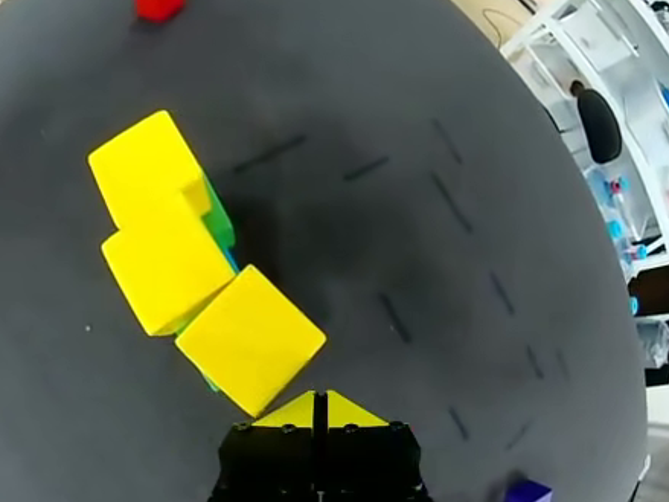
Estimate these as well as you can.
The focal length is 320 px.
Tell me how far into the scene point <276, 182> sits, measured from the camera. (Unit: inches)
approx. 7.3 in

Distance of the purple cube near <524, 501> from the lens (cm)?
approx. 16.1 cm

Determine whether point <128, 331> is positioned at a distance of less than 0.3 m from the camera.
yes

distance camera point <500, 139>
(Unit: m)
approx. 0.248 m

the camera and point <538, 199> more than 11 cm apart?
yes

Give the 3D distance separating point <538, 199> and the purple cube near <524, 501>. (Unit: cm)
approx. 25.8 cm

